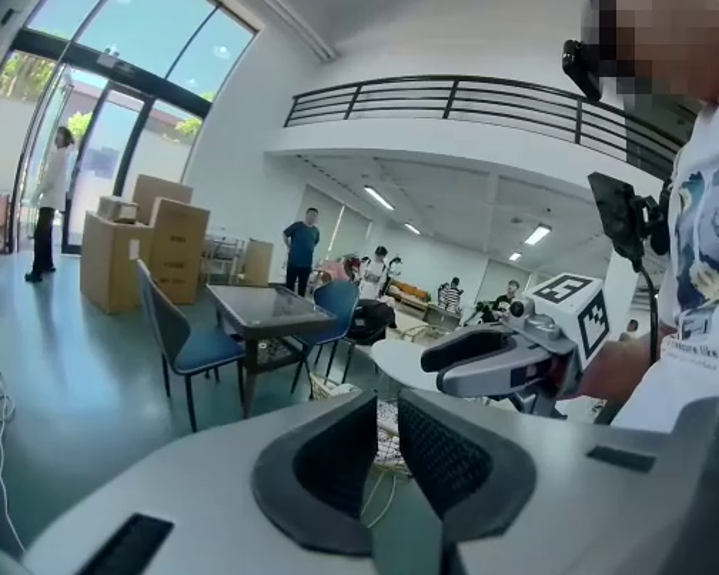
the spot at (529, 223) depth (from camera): 3.212 meters
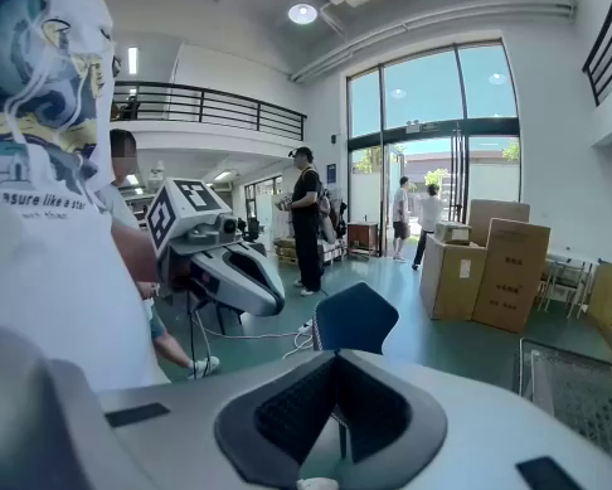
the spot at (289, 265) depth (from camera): 4.039 meters
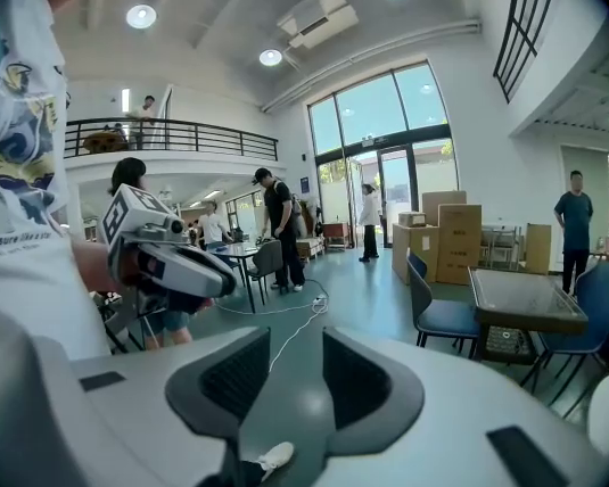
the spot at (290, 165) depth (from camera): 5.398 meters
